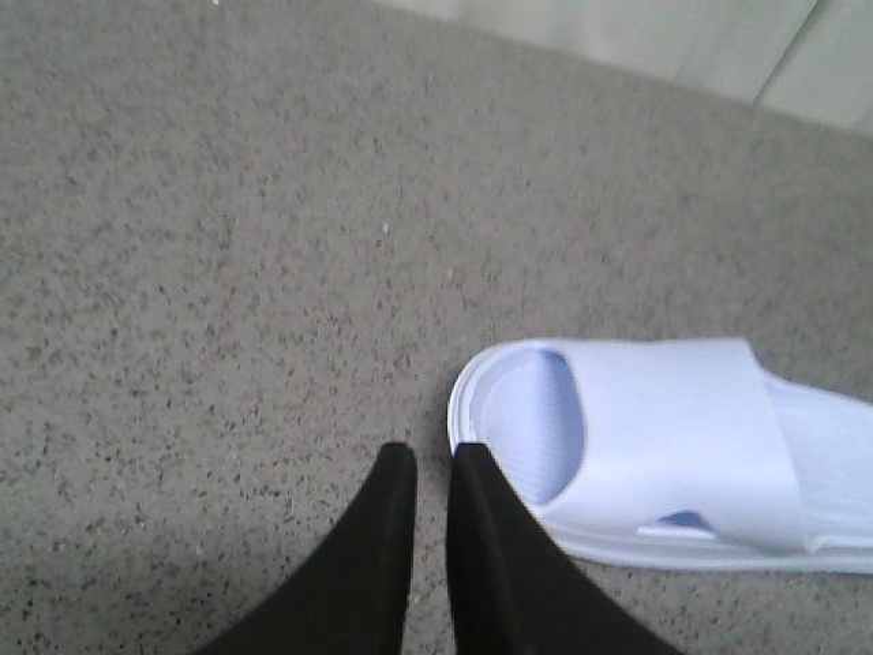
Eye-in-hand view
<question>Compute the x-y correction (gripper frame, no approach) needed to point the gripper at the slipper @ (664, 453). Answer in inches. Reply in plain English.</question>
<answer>Move the gripper 3.4 inches right and 2.7 inches down.</answer>
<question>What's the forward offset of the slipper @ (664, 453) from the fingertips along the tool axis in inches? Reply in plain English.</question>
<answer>4.6 inches ahead.</answer>
